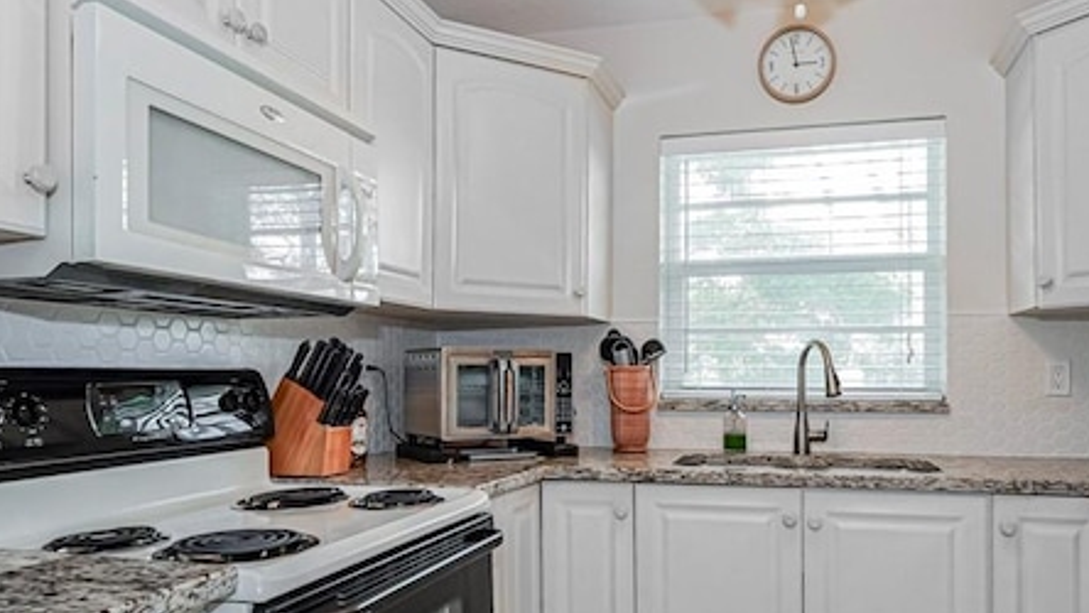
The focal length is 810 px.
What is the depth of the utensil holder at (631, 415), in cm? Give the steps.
Endpoints: (630, 365), (633, 454)
Physical size ≈ 30.0 cm
Apparent size = √((633 − 630)² + (454 − 365)²) = 89 px
Depth = focal length × physical size ÷ apparent size = 810 × 30.0 ÷ 89 = 273.0 cm
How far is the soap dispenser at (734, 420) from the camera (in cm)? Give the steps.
Endpoints: (735, 394), (734, 453)
Physical size ≈ 19.7 cm
Apparent size = √((735 − 734)² + (453 − 394)²) = 59 px
Depth = focal length × physical size ÷ apparent size = 810 × 19.7 ÷ 59 = 270.5 cm
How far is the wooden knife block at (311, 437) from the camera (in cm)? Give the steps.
Endpoints: (284, 378), (284, 478)
Physical size ≈ 25.4 cm
Apparent size = 478 − 378 = 100 px
Depth = focal length × physical size ÷ apparent size = 810 × 25.4 ÷ 100 = 205.7 cm
